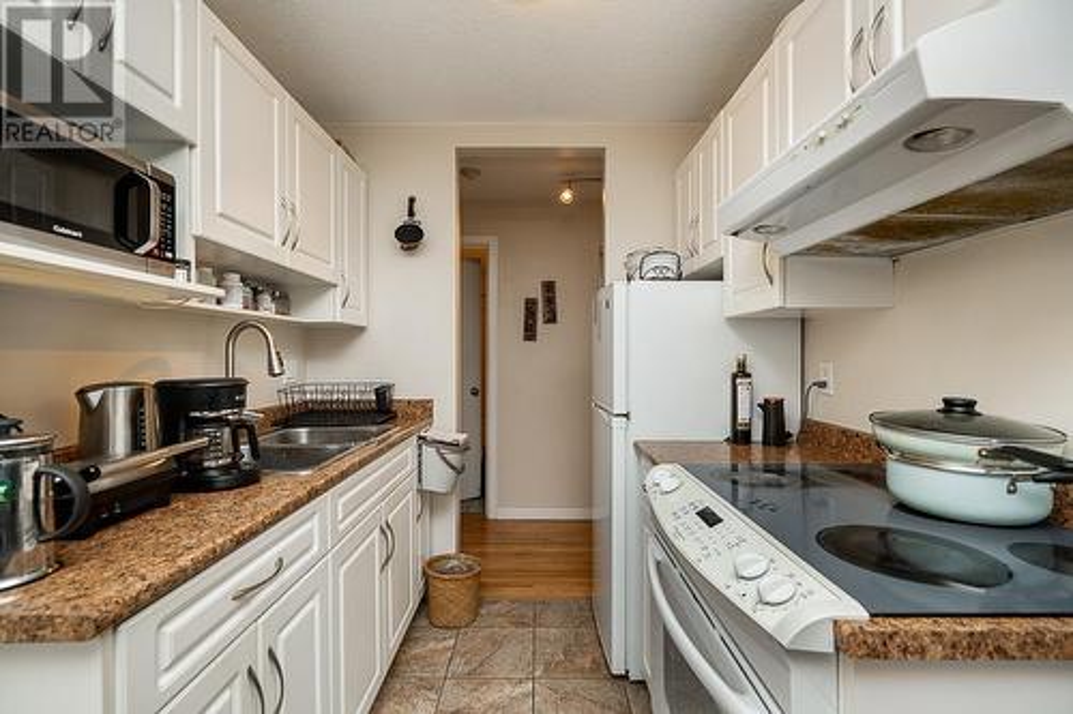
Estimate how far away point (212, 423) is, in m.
1.217
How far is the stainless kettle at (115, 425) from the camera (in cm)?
104.6
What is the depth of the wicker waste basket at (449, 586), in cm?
230.9
